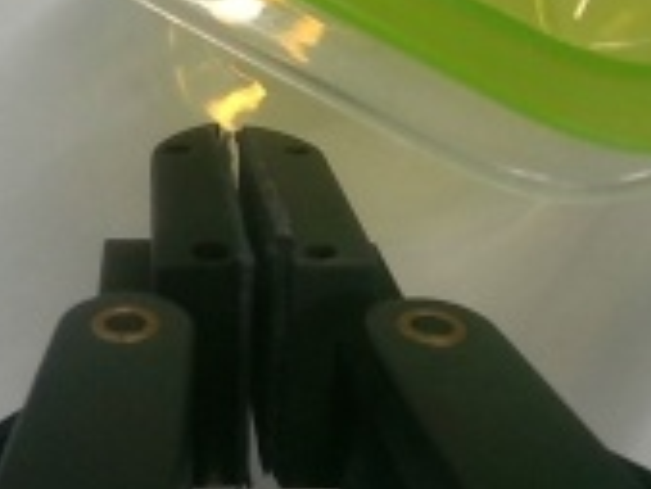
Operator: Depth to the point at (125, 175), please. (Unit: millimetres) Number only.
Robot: 123
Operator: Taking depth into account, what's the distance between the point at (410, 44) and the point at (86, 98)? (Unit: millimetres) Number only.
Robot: 49
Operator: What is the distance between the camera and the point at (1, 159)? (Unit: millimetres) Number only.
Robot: 118
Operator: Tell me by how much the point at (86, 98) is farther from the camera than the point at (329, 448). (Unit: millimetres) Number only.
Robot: 39
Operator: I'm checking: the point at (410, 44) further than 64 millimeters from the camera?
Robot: yes
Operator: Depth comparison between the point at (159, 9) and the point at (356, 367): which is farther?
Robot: point at (159, 9)
